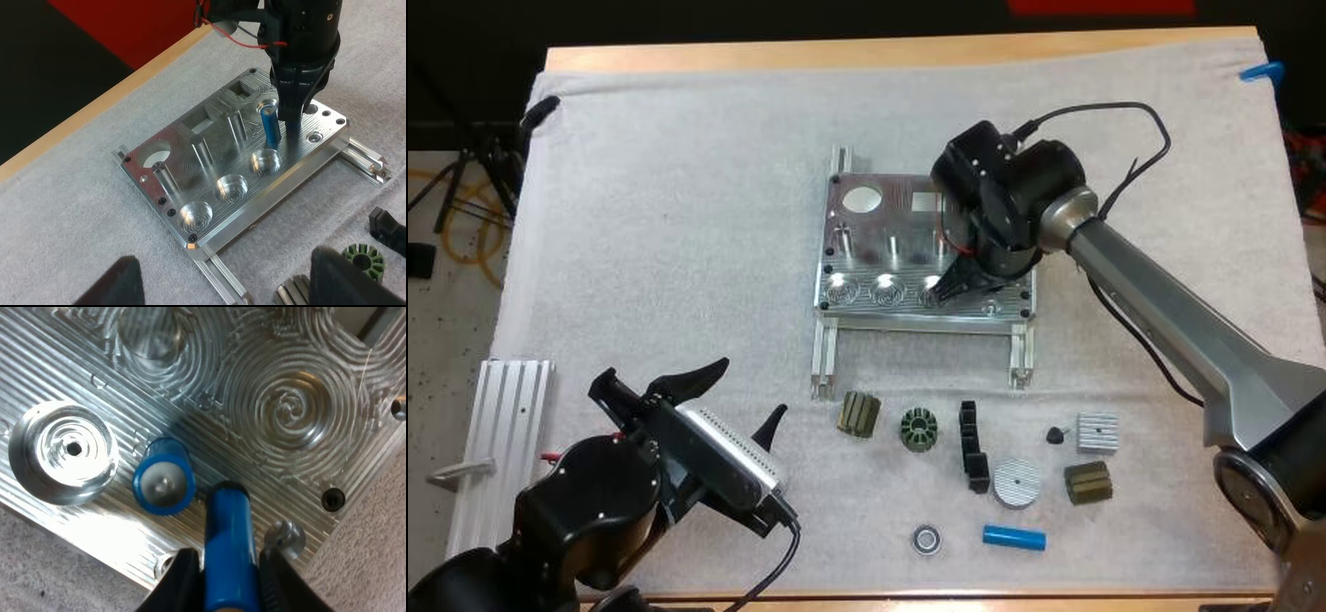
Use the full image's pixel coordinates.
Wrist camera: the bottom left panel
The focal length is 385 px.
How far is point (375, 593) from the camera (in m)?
0.24
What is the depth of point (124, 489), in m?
0.15
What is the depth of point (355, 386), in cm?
15.6
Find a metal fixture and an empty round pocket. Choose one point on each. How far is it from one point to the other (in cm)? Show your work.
Metal fixture: pixel (285, 409), depth ≈ 15.5 cm
Empty round pocket: pixel (63, 450), depth ≈ 15.0 cm
Offset across the image ≈ 8.9 cm
Depth offset = 15.5 - 15.0 = 0.5 cm
Distance = sqrt(offset across the image^2 + depth offset^2) = sqrt(8.9^2 + 0.5^2) = 8.9 cm
